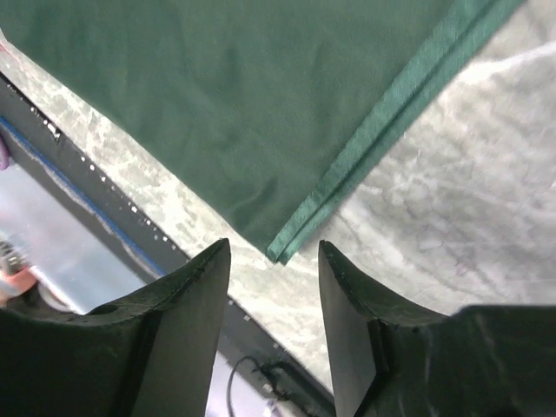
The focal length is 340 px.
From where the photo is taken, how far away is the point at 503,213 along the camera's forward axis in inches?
5.50

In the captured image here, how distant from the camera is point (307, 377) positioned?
1.058 feet

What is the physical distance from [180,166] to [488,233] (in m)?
0.17

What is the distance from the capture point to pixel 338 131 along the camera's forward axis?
5.95 inches

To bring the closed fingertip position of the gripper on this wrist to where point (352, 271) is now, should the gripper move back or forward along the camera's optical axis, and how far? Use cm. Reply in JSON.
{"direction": "back", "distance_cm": 4.4}

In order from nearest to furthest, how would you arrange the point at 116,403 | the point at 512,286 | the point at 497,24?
the point at 116,403
the point at 497,24
the point at 512,286

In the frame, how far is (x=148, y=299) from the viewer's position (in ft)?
0.27

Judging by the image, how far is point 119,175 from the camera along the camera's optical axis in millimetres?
287

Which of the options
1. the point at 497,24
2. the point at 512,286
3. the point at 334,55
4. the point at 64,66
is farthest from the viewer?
the point at 64,66

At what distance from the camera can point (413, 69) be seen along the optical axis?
12.4 cm

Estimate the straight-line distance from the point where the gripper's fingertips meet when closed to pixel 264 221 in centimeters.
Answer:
5.2

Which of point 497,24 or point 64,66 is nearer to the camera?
point 497,24

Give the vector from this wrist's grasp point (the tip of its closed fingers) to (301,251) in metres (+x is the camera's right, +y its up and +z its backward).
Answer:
(0.016, -0.010, -0.072)

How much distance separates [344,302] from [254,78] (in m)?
0.12

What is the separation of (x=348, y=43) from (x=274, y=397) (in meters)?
0.36

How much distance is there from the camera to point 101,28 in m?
0.20

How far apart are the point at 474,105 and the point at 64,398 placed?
140 millimetres

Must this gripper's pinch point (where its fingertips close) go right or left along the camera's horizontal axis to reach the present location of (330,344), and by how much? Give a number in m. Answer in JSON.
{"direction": "right", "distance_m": 0.021}

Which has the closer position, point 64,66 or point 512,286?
point 512,286

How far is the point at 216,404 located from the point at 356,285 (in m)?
0.53

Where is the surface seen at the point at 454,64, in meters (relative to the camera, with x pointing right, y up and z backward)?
(0.059, 0.049, -0.118)

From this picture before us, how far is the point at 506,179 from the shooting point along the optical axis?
0.13m

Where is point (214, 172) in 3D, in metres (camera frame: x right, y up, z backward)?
(-0.042, 0.020, -0.205)

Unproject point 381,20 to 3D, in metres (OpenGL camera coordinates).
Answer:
(0.034, 0.066, -0.120)

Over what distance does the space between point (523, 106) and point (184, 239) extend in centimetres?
25.0

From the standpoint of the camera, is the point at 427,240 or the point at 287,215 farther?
the point at 287,215

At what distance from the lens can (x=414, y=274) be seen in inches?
7.21
